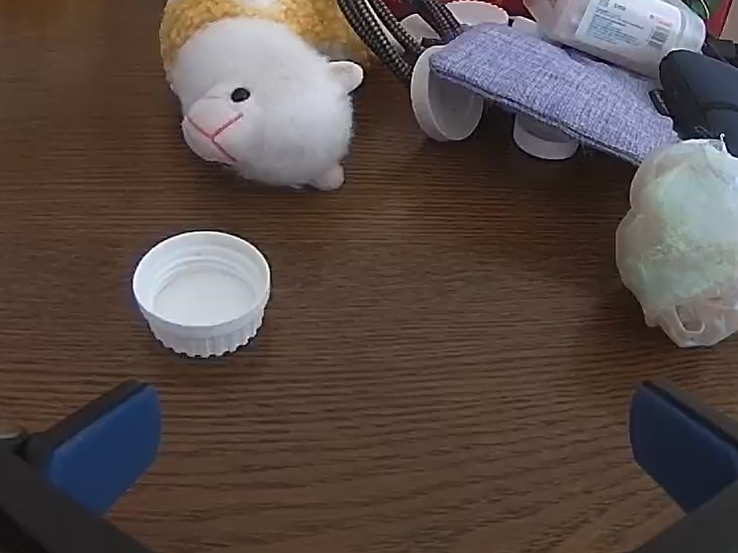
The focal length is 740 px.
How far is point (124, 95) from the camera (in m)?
0.322
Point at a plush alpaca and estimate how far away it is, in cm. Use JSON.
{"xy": [262, 78], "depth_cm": 25.3}
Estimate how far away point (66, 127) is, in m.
0.298
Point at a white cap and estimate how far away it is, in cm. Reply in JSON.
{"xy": [202, 295], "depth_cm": 21.1}
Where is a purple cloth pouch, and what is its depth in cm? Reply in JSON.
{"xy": [559, 83], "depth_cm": 28.5}
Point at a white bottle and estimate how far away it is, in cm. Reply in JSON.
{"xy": [608, 9], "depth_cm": 34.5}
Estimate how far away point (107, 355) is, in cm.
20.6
